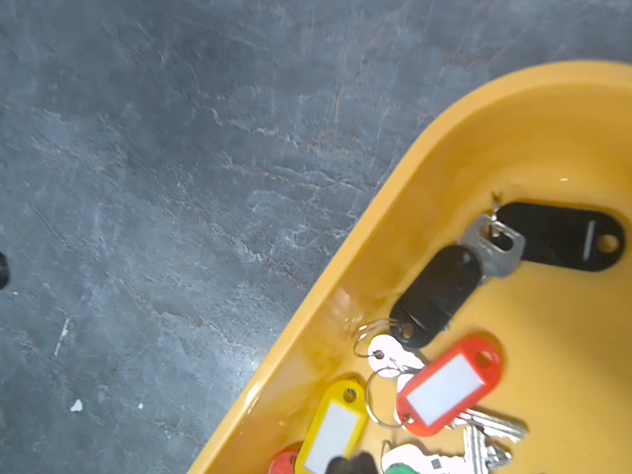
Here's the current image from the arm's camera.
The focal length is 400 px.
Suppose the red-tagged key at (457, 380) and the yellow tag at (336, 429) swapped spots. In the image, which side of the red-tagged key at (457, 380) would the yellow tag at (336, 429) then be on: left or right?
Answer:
right
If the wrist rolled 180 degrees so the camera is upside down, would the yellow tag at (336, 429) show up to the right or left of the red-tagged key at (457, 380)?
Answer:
right
